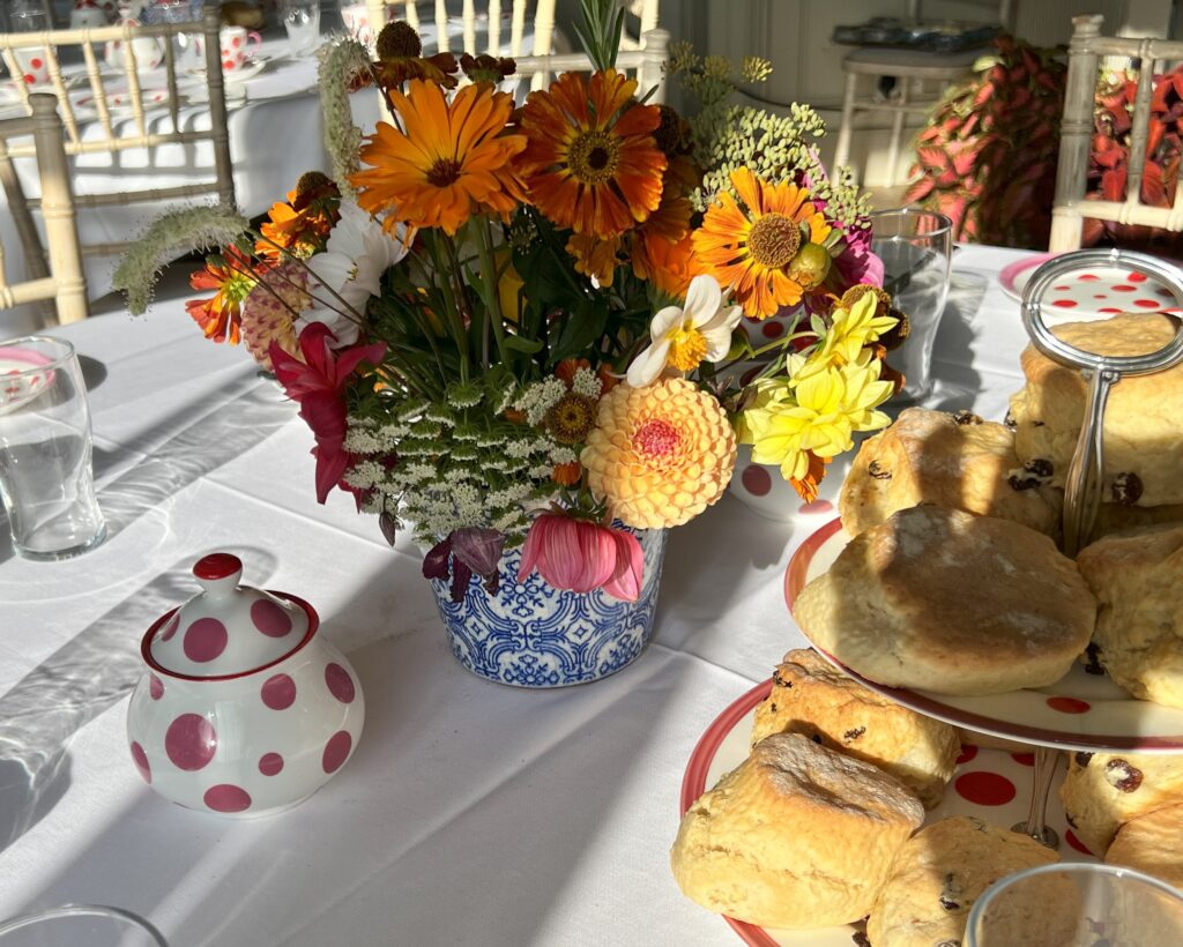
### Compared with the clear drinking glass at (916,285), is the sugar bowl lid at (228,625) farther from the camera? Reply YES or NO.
NO

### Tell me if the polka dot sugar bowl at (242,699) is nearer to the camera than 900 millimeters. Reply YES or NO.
YES

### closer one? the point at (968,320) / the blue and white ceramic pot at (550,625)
The blue and white ceramic pot at (550,625) is closest.

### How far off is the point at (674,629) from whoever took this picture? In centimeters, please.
Roughly 86.2 centimeters.

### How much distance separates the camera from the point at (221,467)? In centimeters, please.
Somewhere near 105.8 centimeters.

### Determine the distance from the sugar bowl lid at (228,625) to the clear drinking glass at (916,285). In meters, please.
Straight line: 0.495 meters.

